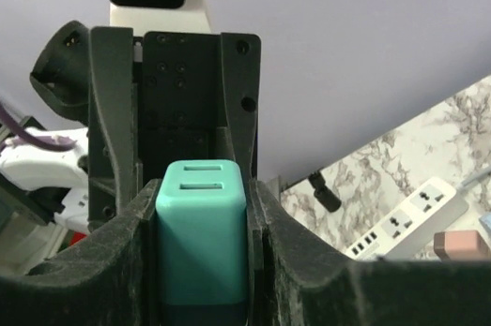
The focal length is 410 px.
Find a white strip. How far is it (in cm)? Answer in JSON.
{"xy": [408, 213], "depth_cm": 51.2}
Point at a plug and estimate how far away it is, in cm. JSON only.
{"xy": [202, 250], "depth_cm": 10.8}
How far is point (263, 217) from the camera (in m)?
0.102
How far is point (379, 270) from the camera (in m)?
0.034
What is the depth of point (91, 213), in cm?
20.0
